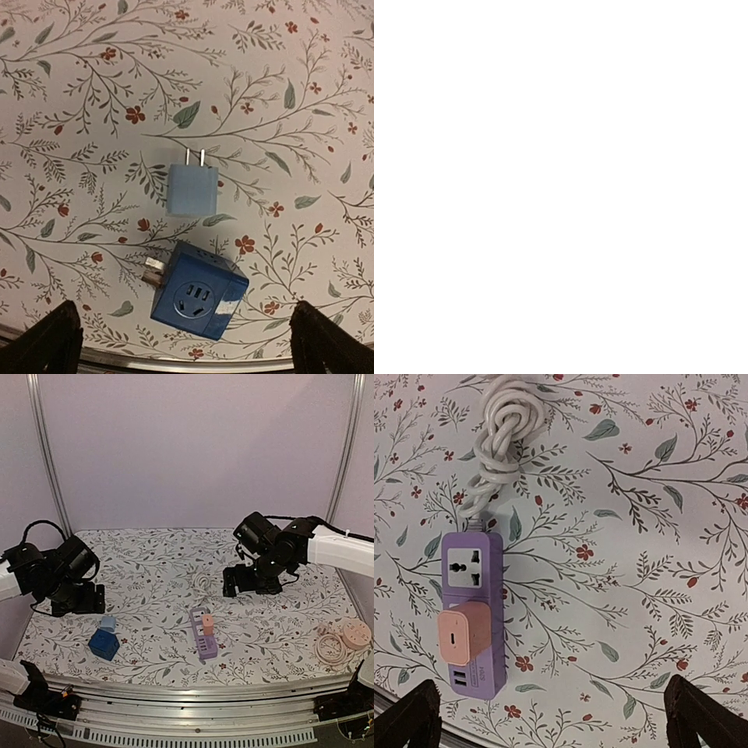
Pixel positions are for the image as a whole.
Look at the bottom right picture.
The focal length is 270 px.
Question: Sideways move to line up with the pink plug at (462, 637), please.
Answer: Left by 6.3 cm

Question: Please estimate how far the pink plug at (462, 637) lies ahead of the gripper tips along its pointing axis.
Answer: 7.7 cm

